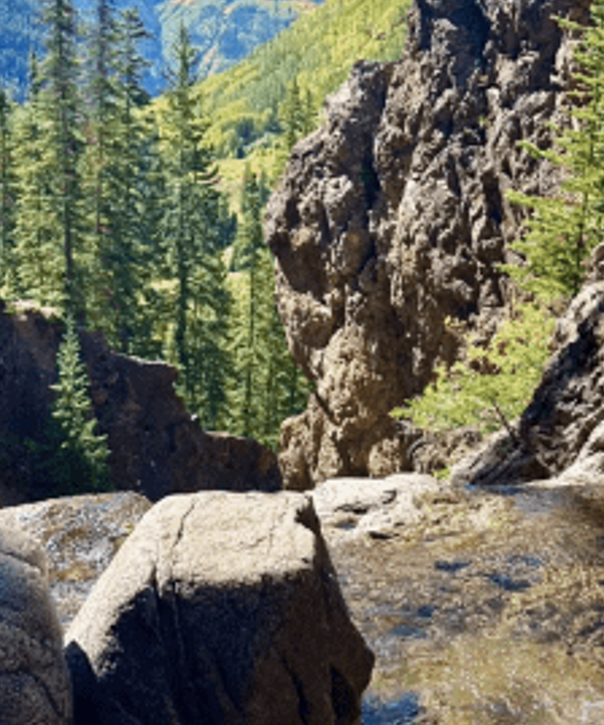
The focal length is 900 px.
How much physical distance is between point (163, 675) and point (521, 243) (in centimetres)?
2192

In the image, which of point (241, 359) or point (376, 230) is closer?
point (376, 230)

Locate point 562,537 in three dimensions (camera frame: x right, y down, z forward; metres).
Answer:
(4.83, 3.16, 16.87)

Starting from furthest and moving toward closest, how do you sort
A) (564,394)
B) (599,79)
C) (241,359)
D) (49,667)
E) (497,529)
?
(241,359) > (599,79) > (564,394) > (497,529) > (49,667)

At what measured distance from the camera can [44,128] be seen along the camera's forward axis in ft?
172

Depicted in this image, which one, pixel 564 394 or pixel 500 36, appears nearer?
pixel 564 394

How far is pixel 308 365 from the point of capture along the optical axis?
182ft

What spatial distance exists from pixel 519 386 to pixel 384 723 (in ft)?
50.3

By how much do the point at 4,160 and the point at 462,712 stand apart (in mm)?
55515

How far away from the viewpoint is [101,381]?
47.7 m

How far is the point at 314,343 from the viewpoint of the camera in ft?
180

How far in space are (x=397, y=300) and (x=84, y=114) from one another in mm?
21431

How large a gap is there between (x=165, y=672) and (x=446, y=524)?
9.78 metres

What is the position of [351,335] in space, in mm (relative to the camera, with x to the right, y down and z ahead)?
(2901, -1698, 51305)

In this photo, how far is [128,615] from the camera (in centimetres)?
995

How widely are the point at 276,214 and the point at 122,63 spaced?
1321cm

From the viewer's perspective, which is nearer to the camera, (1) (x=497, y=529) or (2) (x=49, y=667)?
(2) (x=49, y=667)

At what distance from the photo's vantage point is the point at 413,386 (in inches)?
1895

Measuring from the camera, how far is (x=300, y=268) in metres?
55.5

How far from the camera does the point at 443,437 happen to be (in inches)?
1391

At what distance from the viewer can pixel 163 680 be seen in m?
9.74

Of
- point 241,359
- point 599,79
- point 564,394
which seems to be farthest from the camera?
point 241,359

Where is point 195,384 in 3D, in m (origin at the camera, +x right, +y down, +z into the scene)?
(-6.93, 1.17, 60.34)
